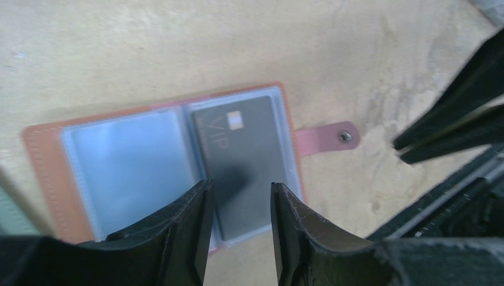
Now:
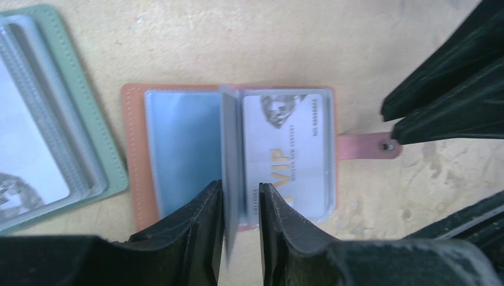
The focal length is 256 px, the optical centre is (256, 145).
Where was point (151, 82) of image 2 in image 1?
[52, 125]
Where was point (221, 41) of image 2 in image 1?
[132, 63]
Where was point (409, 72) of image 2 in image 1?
[359, 60]
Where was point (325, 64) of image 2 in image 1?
[263, 67]
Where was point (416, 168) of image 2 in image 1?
[379, 158]
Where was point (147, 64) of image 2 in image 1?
[41, 105]
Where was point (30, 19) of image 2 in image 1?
out of view
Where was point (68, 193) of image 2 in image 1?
out of view
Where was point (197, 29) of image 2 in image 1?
[98, 54]
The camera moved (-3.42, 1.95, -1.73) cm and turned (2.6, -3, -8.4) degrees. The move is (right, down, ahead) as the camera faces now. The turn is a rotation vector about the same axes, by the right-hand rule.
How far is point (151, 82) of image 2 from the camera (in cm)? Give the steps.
Same point in image 1: (52, 125)
Lens distortion: small
Corrected for the turn = (52, 125) rotated by (-2.6, 3, 8.4) degrees = (78, 110)
Parallax in x = 78 − 151 = -73 px
Pixels from centre = 78 − 256 = -178 px
Depth = (focal length × move right − pixels from centre × move ahead) ÷ parallax = (256 × (-3.42) − (-178) × (-1.73)) ÷ (-73) = (-875.52 − 307.94) ÷ (-73) = -1183.46 ÷ (-73) = 16.2 cm
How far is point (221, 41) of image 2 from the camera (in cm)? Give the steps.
Same point in image 1: (132, 63)
Lens distortion: small
Corrected for the turn = (132, 63) rotated by (-2.6, 3, 8.4) degrees = (162, 62)
Parallax in x = 162 − 221 = -59 px
Pixels from centre = 162 − 256 = -94 px
Depth = (focal length × move right − pixels from centre × move ahead) ÷ parallax = (256 × (-3.42) − (-94) × (-1.73)) ÷ (-59) = (-875.52 − 162.62) ÷ (-59) = -1038.14 ÷ (-59) = 17.6 cm
